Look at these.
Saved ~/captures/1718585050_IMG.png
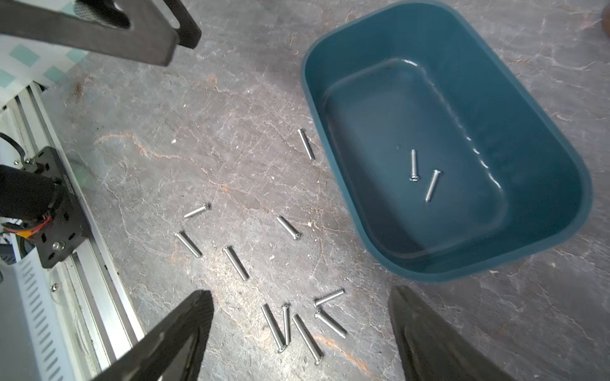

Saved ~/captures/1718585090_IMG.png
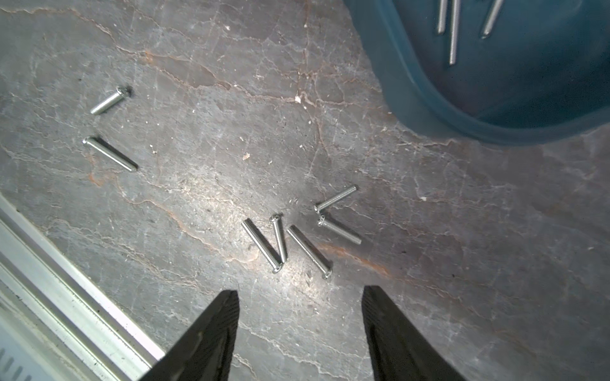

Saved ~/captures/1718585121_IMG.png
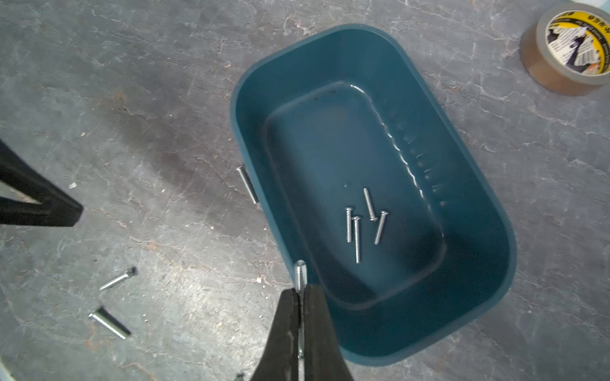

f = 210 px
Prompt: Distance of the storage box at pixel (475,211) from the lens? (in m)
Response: about 0.180m

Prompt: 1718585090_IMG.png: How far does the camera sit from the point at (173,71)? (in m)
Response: about 0.165m

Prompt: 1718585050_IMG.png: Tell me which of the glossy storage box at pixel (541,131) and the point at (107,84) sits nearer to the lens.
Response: the glossy storage box at pixel (541,131)

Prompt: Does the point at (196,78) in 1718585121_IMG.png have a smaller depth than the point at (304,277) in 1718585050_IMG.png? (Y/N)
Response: N

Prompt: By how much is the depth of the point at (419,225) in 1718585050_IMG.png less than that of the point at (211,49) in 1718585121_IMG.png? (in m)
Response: 0.060m

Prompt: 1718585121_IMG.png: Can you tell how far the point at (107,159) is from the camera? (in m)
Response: about 0.251m

